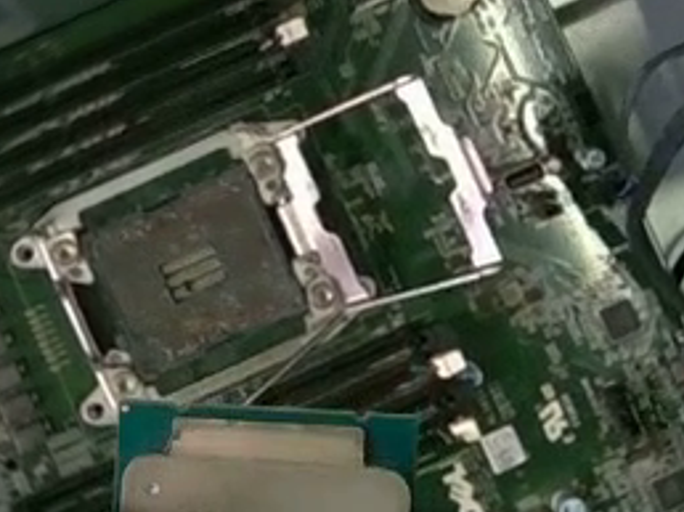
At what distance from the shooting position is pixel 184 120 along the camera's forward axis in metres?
0.334

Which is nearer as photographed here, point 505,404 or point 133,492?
point 133,492

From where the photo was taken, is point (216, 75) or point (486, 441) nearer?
point (216, 75)

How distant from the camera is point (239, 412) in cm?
16.5

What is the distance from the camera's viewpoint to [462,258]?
0.353 meters

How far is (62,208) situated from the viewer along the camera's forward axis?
33.1cm

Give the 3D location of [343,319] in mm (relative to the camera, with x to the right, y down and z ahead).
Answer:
(0, 20, 344)

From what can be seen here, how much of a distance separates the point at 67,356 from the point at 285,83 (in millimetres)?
113

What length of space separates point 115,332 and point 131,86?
3.13 inches

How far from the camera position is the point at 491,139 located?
1.155 feet

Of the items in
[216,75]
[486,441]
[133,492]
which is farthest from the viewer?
[486,441]

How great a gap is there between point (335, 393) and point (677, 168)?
142 mm

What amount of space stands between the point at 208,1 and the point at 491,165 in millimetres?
107

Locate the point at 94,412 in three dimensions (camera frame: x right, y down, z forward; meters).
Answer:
(-0.080, 0.050, 0.339)

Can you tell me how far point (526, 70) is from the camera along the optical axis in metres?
0.352

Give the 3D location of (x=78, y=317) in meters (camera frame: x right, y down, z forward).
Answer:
(-0.083, 0.019, 0.329)

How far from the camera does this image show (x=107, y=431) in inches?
13.31

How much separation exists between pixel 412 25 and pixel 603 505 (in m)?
0.169

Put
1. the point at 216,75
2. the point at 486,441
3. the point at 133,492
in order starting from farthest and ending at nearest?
the point at 486,441
the point at 216,75
the point at 133,492

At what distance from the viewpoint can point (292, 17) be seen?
326 millimetres

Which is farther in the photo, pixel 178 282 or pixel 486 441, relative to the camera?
pixel 486 441

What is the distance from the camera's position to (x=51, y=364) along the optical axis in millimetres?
335

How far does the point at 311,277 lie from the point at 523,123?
0.283 ft
